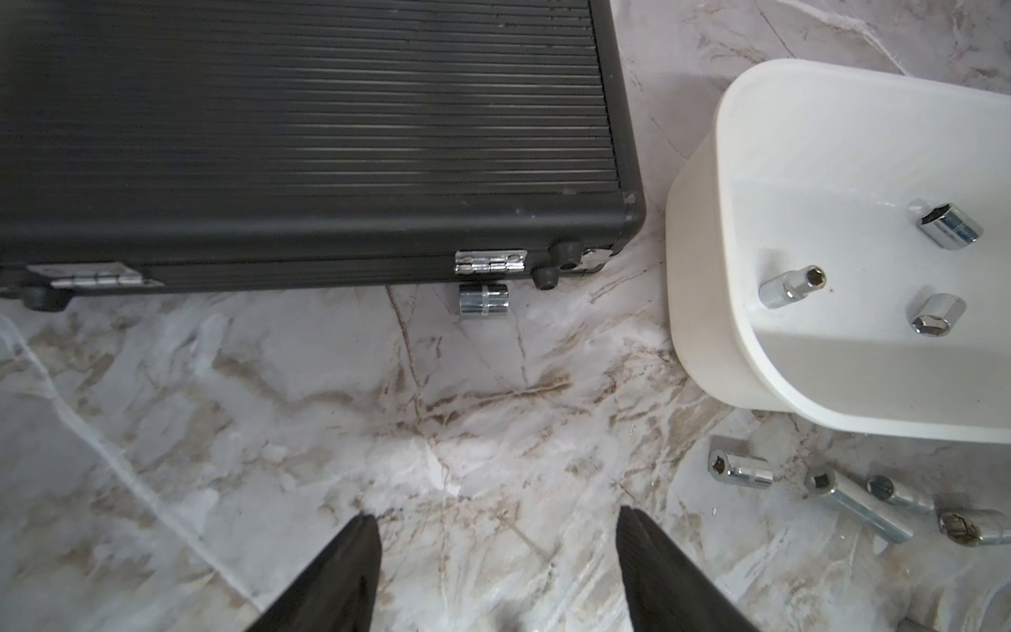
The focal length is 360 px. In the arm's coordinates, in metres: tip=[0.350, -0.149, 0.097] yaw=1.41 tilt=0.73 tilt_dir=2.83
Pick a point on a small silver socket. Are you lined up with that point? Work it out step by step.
Small silver socket: at (788, 288)
Going straight down, the gripper lands at: (477, 482)
Gap right in the image ≈ 0.171 m
Gap up in the image ≈ 0.094 m
Image right, in the arm's axes = (cos(yaw), sin(yaw)) = (cos(1.41), sin(1.41)) = (0.160, 0.987)
Image up, in the arm's axes = (-sin(yaw), cos(yaw)) = (-0.987, 0.160)
Move = gap right × image right + gap up × image up = 0.171 × (0.160, 0.987) + 0.094 × (-0.987, 0.160) = (-0.065, 0.184) m
New position = tip + move = (0.350, -0.149) + (-0.065, 0.184) = (0.285, 0.035) m
Length of the move = √((-0.065)² + 0.184²) = 0.195 m
Lined up (within 0.02 m)? 0.195 ≥ 0.02, so no
